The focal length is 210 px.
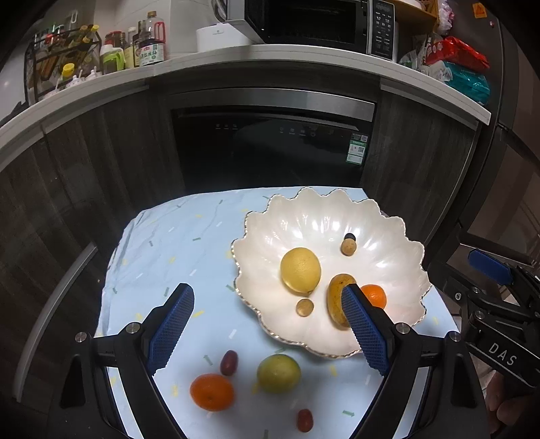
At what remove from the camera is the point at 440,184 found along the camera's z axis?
1.411 feet

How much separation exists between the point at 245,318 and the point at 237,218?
199 millimetres

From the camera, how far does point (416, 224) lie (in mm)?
545

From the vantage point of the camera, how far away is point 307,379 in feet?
0.635

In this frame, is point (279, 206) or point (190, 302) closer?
point (190, 302)

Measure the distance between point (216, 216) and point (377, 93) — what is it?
46.1 cm

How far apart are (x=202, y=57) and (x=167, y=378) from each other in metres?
0.640

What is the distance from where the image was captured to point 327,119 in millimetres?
444

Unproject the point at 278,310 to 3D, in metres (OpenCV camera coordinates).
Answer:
(0.015, 0.102, 0.248)

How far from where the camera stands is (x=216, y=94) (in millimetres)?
459

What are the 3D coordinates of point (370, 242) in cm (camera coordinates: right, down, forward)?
(18.0, 2.2, 32.8)

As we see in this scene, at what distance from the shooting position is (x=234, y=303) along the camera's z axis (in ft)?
0.885

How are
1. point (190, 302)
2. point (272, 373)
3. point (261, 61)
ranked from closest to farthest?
point (190, 302) < point (272, 373) < point (261, 61)

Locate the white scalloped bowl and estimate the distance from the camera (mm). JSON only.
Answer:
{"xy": [303, 216], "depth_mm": 351}

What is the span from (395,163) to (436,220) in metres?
0.262

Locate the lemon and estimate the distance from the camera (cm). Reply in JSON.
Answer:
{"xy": [300, 270], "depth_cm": 25.1}

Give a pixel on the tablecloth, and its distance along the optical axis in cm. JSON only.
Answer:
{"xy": [176, 243], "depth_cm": 34.3}

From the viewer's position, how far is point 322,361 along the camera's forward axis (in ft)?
0.688

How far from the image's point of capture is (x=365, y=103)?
0.379 m

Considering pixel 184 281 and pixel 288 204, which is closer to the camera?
pixel 184 281

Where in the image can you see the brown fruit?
(337, 297)
